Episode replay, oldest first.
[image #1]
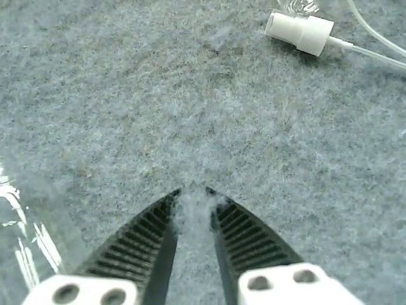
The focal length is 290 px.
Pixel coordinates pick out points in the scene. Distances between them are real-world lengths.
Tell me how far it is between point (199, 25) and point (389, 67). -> 13.7 centimetres
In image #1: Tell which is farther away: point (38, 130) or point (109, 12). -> point (109, 12)
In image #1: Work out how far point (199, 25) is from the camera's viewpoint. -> 21.0 centimetres
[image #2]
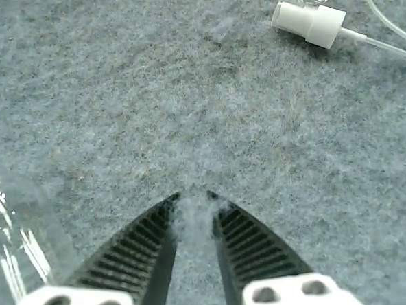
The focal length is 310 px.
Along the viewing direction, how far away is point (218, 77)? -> 19.5 centimetres
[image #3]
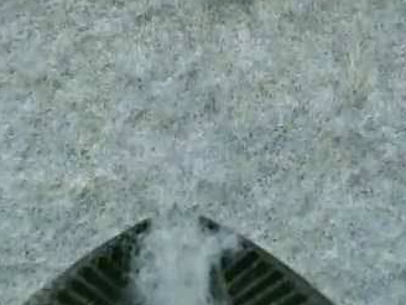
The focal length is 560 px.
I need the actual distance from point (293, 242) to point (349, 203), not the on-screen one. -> 2.2 centimetres
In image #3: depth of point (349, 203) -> 17.6 centimetres
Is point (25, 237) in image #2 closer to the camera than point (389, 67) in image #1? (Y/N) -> Y
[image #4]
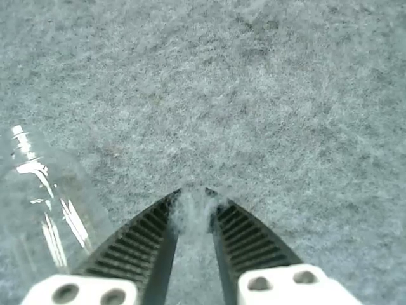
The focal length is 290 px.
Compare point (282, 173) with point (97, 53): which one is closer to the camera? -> point (282, 173)
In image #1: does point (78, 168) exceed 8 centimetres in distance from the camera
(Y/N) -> Y
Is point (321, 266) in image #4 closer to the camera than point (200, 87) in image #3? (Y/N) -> Y
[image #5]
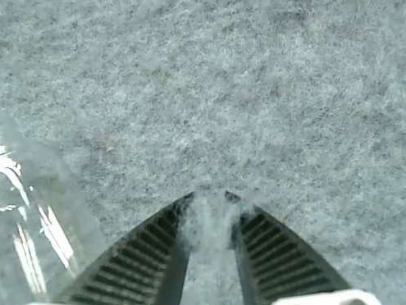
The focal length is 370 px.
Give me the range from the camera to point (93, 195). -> 16.7 centimetres
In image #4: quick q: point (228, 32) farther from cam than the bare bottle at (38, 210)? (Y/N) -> Y
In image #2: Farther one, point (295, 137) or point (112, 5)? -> point (112, 5)
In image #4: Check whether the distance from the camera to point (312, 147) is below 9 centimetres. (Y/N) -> N
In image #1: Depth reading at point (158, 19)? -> 21.2 centimetres
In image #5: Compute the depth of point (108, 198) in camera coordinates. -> 16.6 centimetres
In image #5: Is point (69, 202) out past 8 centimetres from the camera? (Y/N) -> Y
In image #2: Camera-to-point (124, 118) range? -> 18.5 centimetres
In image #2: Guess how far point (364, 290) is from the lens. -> 15.6 centimetres
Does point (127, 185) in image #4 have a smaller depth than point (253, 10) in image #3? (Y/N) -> Y
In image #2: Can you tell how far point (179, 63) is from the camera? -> 19.8 centimetres
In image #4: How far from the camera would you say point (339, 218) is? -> 15.4 centimetres
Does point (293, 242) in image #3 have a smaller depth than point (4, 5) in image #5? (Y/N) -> Y
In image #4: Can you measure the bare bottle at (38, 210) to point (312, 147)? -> 16.0 centimetres
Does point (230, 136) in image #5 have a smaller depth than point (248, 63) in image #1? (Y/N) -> Y
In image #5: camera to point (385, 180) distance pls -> 15.7 centimetres
